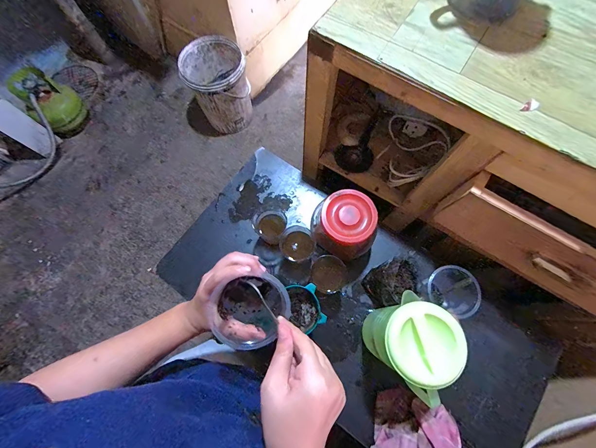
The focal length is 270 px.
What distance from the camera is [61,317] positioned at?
131.8 cm

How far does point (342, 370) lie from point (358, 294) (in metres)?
0.155

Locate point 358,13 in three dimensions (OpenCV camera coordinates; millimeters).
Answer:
(93, -326, 423)

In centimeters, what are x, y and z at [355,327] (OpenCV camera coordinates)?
(12.2, 21.8, 57.7)

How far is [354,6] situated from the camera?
0.427 meters

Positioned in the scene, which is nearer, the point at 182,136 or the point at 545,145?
the point at 545,145

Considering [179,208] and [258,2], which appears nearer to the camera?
[258,2]

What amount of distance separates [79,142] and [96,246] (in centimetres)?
64.9

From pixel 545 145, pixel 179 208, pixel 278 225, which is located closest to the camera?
pixel 545 145

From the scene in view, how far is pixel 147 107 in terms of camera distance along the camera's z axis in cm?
175.1

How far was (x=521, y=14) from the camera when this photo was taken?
1.386 ft

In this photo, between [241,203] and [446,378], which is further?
[241,203]

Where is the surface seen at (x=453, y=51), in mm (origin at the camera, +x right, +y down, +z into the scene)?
(228, -252, 401)

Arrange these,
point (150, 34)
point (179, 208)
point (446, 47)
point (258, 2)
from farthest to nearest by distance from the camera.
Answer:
point (150, 34)
point (179, 208)
point (258, 2)
point (446, 47)

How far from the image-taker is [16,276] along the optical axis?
1.395 metres

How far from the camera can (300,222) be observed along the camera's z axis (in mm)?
645

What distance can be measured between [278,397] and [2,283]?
1.873 m

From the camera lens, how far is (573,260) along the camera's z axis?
44.6 centimetres

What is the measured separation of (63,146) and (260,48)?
4.098ft

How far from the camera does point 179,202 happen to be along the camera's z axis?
1539 millimetres

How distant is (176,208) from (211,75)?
2.444 feet

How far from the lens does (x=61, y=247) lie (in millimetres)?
1446

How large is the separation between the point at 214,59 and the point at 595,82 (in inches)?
58.63
